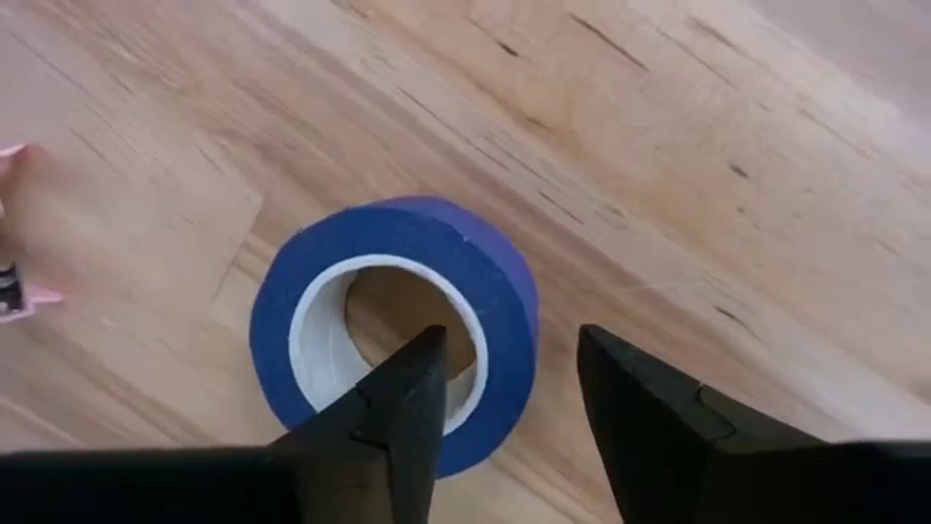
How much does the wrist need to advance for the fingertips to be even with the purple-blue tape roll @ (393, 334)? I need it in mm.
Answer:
Something like 13 mm.
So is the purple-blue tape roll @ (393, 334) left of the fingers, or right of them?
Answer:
Left, as far as I can tell.
